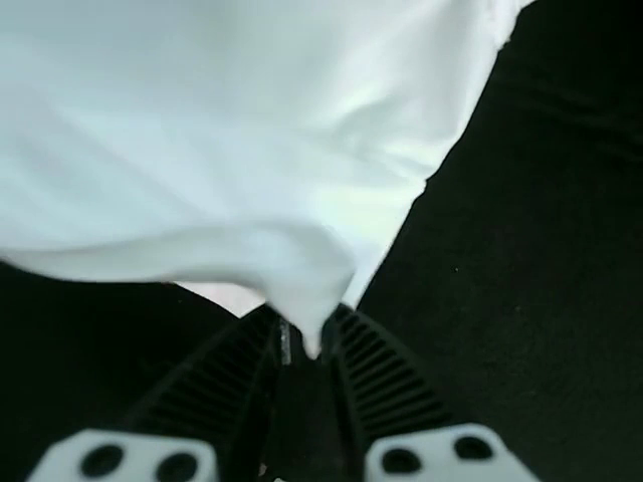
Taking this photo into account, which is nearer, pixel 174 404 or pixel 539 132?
pixel 174 404

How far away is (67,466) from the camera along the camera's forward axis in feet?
0.235

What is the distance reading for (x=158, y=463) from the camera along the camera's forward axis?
73 mm

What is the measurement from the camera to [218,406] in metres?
0.091

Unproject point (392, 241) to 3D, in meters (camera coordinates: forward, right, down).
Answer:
(0.181, 0.024, 0.000)

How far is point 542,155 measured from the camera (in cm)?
16.8

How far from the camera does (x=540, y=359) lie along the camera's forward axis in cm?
20.7

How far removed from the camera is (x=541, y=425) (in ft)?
0.732

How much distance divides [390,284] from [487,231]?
45mm

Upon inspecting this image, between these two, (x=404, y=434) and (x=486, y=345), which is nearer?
(x=404, y=434)

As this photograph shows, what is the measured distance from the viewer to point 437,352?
20.7 centimetres

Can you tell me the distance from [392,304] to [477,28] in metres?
0.111

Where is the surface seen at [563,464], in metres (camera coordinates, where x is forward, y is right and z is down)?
(0.234, 0.118, 0.115)

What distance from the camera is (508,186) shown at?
0.173m

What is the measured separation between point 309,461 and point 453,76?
0.198 meters

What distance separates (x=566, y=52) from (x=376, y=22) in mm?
65

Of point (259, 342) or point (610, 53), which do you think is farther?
point (610, 53)

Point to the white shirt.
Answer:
(200, 150)
